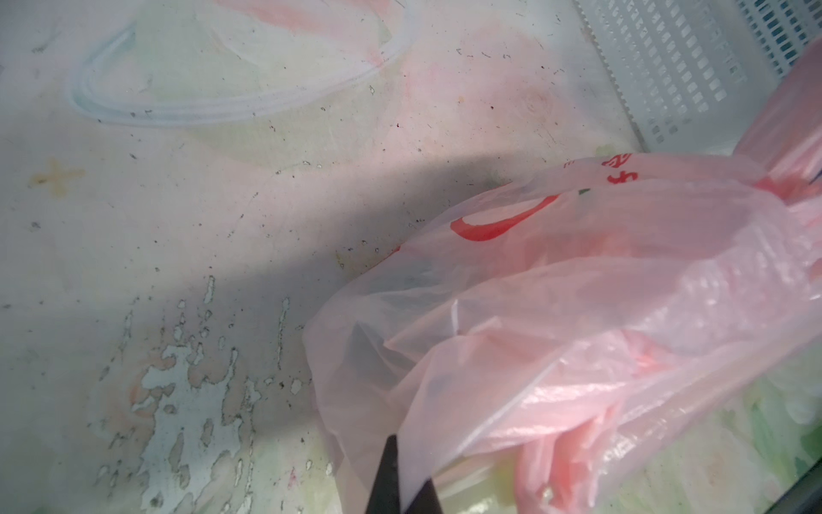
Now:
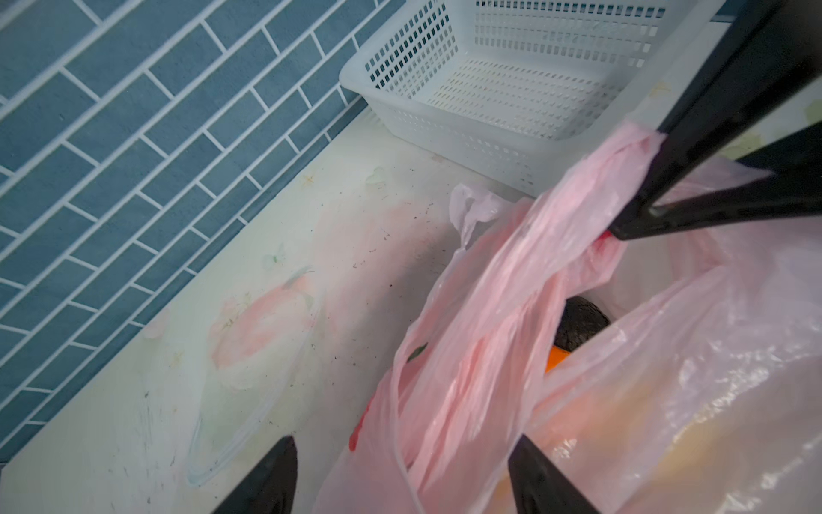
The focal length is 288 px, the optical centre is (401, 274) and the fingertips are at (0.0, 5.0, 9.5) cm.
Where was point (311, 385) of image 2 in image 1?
[353, 130]
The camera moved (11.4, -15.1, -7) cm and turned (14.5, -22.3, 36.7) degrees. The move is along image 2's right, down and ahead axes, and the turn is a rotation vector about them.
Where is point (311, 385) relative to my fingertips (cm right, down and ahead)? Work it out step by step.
In image 1: (353, 130)
Lens distortion: small, but non-square pixels can throw off triangulation
Depth ≈ 32.3 cm
Right of the camera ≈ -10.1 cm
Down from the camera ≈ 11.6 cm
From the fingertips = (right, down, depth) - fingertips = (-10.1, 11.6, 32.3) - (0.0, 5.0, 9.5) = (-10.1, 6.6, 22.8) cm
Is that point where the fingertips would close? no
